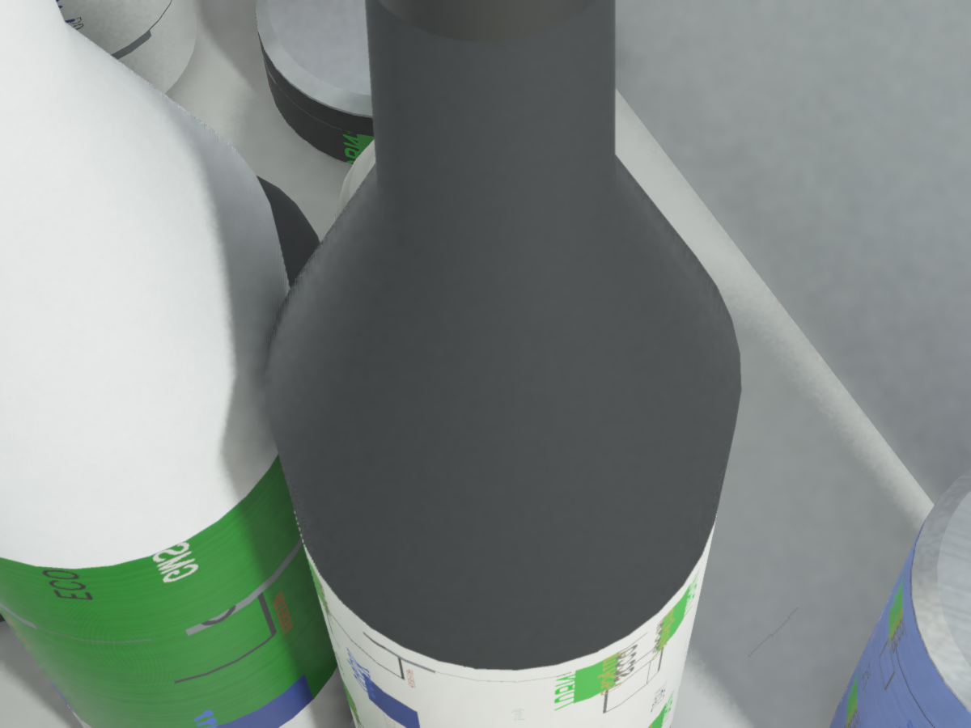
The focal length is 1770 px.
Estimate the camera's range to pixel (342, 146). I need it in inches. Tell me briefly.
Somewhere near 20.4 inches.
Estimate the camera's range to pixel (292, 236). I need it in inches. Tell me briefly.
Somewhere near 17.8 inches.
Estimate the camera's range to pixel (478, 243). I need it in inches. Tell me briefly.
Somewhere near 8.7 inches.
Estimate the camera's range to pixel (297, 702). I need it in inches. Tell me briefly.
Somewhere near 15.8 inches.
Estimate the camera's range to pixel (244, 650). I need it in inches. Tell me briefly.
Somewhere near 14.1 inches.
